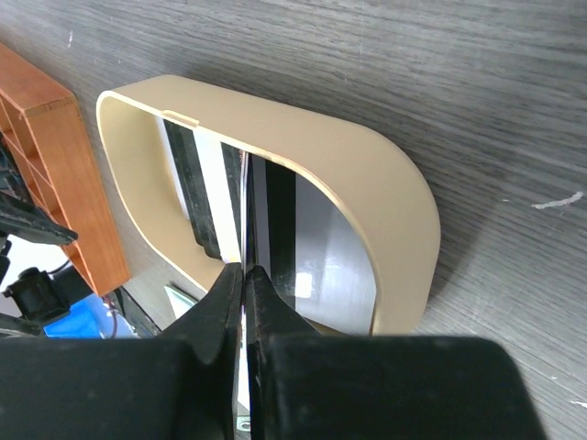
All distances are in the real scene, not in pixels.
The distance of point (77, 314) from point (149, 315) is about 0.300 metres.
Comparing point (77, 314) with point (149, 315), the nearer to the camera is point (149, 315).
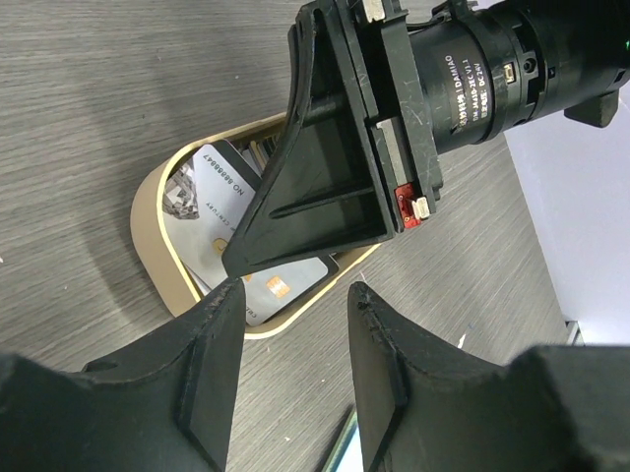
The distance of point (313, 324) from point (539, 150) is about 0.461 metres.
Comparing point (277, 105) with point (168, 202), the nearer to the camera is point (168, 202).
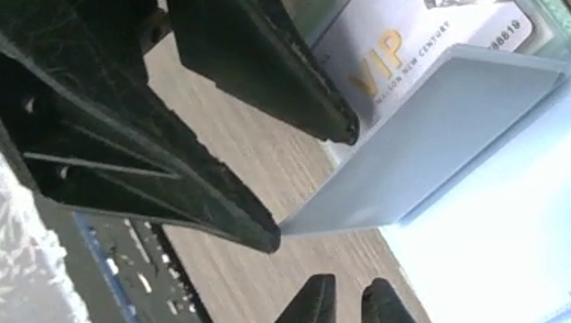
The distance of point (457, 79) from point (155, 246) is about 0.245 metres.
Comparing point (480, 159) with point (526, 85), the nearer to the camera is point (526, 85).
